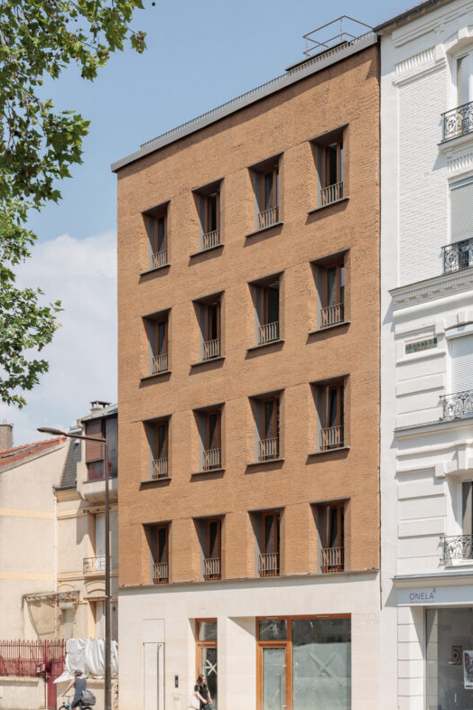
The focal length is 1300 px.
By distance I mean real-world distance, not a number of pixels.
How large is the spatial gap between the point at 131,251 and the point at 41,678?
50.7 feet

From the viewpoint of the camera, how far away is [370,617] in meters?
32.6

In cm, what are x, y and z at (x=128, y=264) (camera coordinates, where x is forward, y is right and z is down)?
(4261, -354, -298)

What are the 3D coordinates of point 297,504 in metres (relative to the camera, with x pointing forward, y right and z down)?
(35.29, 1.65, 4.04)

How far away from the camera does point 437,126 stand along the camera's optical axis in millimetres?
32675

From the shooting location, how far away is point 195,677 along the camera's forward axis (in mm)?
38272

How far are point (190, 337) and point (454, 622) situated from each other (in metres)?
13.0

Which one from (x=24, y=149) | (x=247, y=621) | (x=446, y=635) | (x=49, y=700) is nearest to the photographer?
(x=24, y=149)

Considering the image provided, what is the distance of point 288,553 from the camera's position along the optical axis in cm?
3537

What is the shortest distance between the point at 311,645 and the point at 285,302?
30.7 feet

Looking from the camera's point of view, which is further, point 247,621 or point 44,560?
point 44,560

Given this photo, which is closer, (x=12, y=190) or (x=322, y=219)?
(x=12, y=190)

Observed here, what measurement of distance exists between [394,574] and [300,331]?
7.42 meters

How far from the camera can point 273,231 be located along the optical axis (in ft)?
122

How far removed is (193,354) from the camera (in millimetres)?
39658

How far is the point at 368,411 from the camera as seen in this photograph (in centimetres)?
3338

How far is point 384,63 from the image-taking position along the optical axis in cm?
3408

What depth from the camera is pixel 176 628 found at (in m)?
39.0

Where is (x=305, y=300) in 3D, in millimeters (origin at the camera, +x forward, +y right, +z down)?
(35672, 1895, -1499)

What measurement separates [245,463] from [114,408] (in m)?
11.7

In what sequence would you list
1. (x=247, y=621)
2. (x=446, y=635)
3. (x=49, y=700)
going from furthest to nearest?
1. (x=49, y=700)
2. (x=247, y=621)
3. (x=446, y=635)

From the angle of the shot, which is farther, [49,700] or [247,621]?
[49,700]

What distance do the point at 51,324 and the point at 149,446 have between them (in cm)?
991
